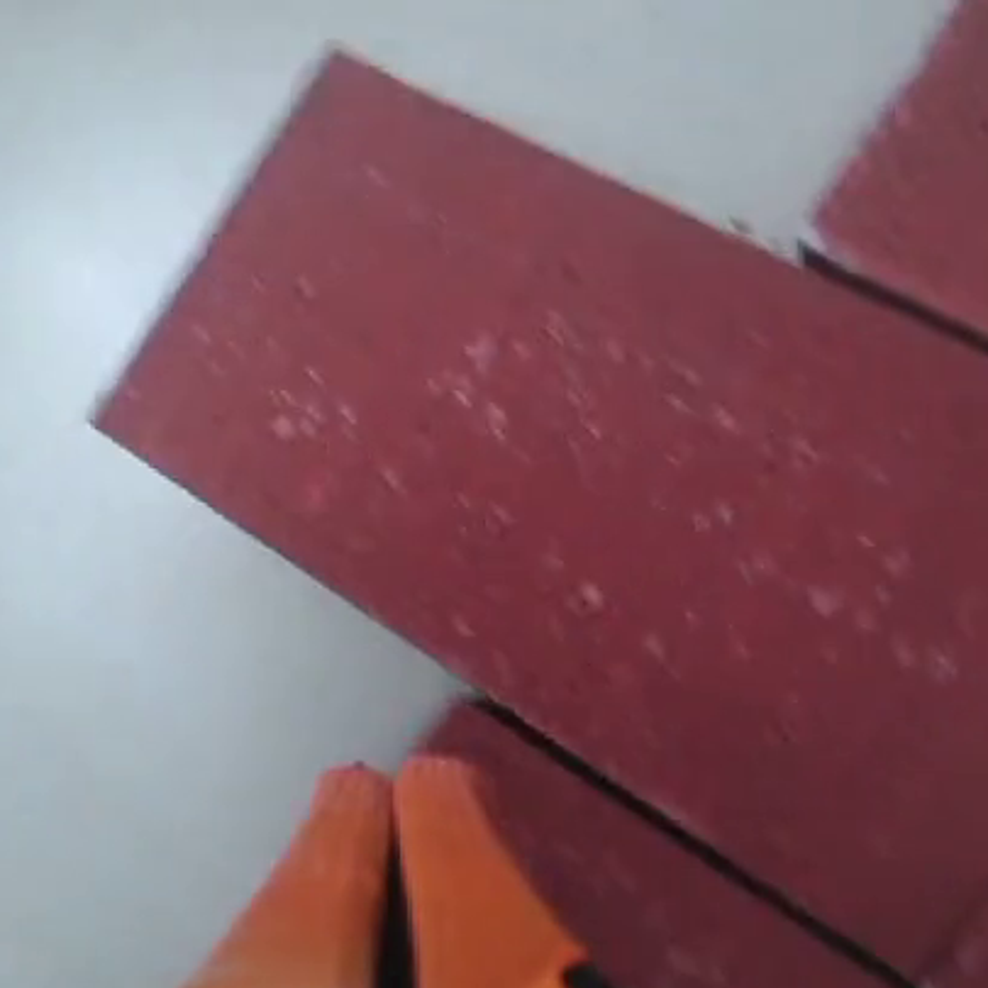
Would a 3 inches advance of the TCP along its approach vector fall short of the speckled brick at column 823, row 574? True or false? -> True.
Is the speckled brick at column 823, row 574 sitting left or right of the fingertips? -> Right.
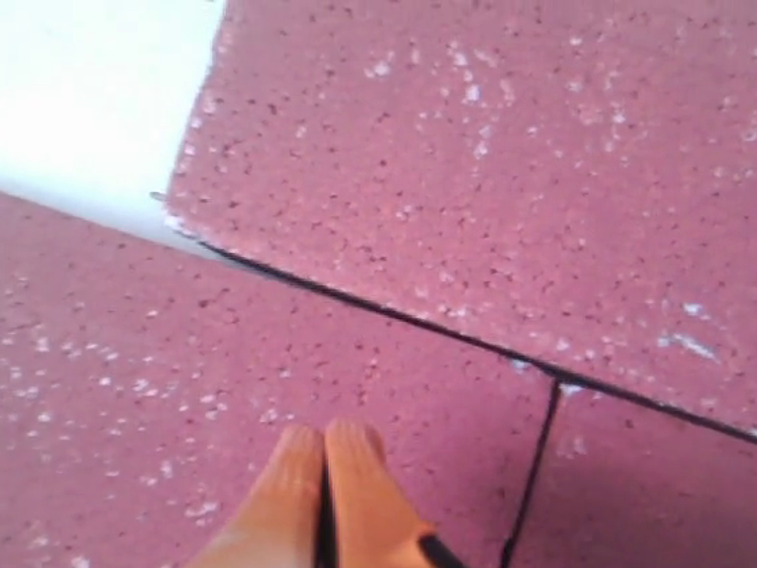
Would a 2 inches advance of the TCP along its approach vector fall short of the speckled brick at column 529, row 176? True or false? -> True.
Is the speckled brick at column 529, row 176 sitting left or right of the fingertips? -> Right.
